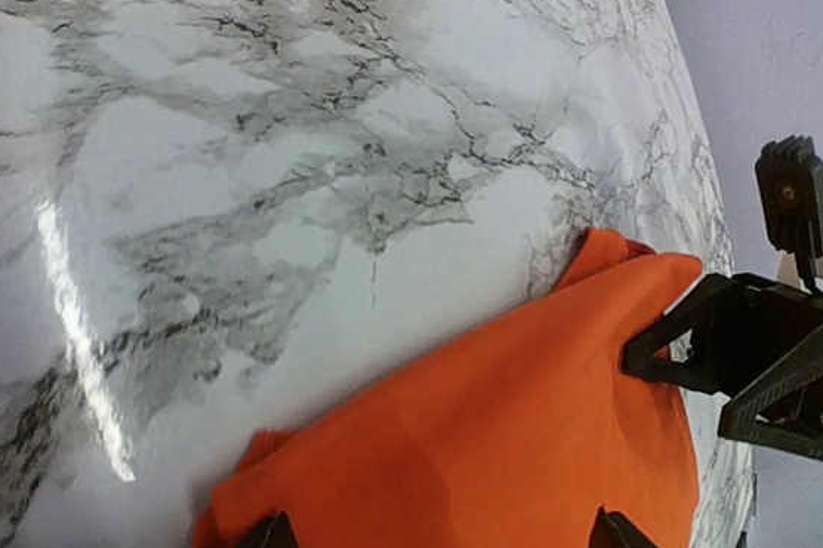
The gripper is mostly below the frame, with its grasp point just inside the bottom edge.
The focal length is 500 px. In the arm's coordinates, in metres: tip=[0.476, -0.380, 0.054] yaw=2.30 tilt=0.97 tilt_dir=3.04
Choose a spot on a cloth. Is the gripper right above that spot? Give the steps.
Cloth: at (444, 496)
Spot straight below the gripper: (358, 515)
Error right in the image ≈ 0.028 m
Error up in the image ≈ 0.001 m
Image right, in the arm's axes = (cos(yaw), sin(yaw)) = (cos(2.30), sin(2.30)) = (-0.666, 0.746)
Image up, in the arm's axes = (-sin(yaw), cos(yaw)) = (-0.746, -0.666)
Move = error right × image right + error up × image up = 0.028 × (-0.666, 0.746) + 0.001 × (-0.746, -0.666) = (-0.019, 0.020) m
New position = tip + move = (0.476, -0.380) + (-0.019, 0.020) = (0.457, -0.360) m
Distance to move = √((-0.019)² + 0.020²) = 0.028 m
Lined up (within 0.02 m)? 0.028 ≥ 0.02, so no
